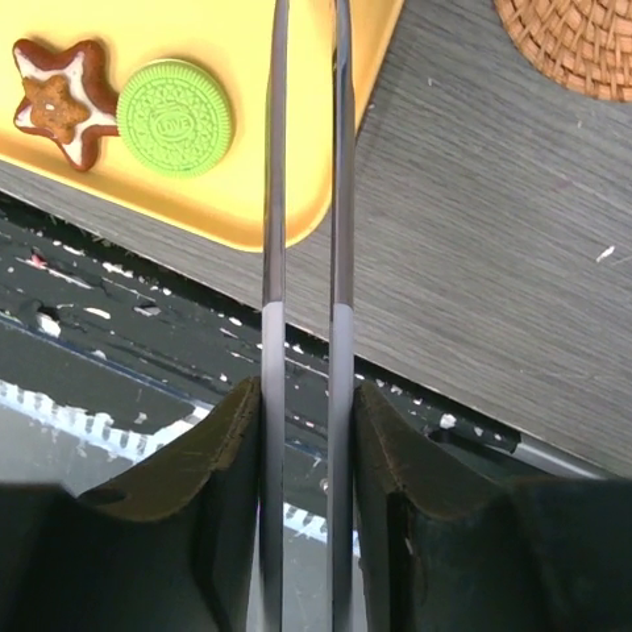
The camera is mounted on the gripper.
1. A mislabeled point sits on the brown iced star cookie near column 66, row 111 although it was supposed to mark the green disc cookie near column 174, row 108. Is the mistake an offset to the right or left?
Left
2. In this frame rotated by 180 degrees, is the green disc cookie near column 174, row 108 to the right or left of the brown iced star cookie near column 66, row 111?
Left
